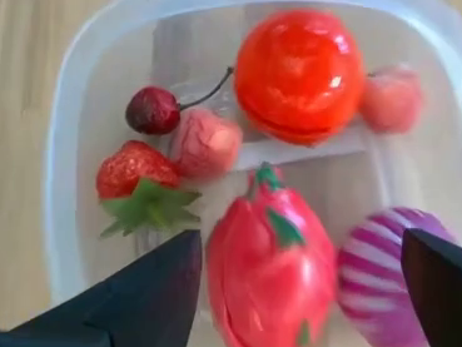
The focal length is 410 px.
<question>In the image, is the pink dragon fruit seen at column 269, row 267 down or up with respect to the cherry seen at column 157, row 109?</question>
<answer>down</answer>
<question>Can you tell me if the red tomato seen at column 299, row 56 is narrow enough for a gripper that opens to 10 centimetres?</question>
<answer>yes</answer>
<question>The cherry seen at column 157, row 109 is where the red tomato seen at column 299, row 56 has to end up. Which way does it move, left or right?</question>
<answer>left</answer>
